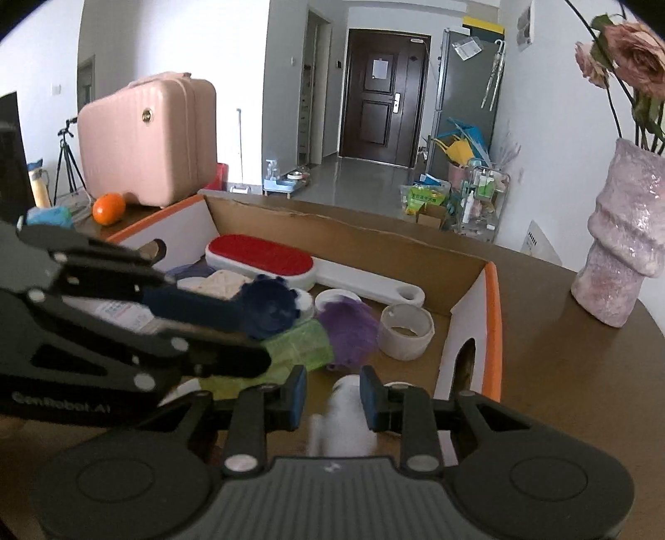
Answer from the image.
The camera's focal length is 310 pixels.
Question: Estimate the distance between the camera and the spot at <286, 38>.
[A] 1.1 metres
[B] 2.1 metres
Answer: B

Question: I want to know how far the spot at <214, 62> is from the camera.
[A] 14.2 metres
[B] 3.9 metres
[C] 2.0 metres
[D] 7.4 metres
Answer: C

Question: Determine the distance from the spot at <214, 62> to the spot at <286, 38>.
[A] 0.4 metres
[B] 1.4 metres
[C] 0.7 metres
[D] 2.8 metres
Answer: C

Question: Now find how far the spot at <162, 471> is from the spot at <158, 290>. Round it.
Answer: 0.1 metres

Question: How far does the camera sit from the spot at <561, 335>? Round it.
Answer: 0.3 metres

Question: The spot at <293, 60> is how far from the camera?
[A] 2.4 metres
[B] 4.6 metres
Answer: A

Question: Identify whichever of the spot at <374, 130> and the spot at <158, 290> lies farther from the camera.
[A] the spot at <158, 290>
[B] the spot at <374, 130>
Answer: B

